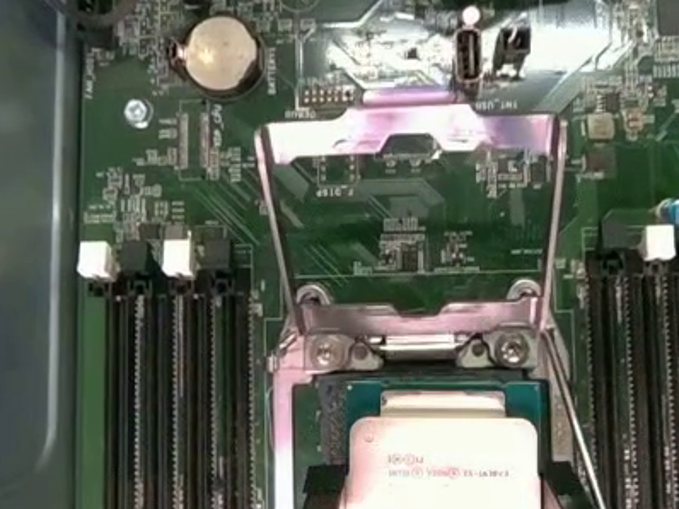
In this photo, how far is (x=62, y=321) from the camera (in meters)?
0.182

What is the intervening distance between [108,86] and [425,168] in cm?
8.9

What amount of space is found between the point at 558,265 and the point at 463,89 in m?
0.053

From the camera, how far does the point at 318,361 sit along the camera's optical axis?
172 mm

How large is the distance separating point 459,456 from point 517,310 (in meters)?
0.041

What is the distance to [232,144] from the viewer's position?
0.602ft

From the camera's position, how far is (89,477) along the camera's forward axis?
18.3 cm

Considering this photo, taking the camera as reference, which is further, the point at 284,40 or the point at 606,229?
the point at 284,40

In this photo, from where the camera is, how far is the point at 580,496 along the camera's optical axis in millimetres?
133

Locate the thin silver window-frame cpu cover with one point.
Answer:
[306, 139]

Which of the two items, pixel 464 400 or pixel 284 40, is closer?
pixel 464 400

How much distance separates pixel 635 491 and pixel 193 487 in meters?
0.112

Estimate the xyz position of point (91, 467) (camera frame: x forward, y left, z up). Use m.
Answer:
(0.183, 0.063, -0.054)

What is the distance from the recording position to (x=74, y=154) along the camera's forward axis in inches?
7.38

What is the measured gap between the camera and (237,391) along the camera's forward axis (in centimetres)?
17.9

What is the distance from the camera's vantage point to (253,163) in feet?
0.600

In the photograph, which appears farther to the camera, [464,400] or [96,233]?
[96,233]

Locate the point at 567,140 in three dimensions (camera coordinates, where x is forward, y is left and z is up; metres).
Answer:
(0.172, -0.060, 0.030)
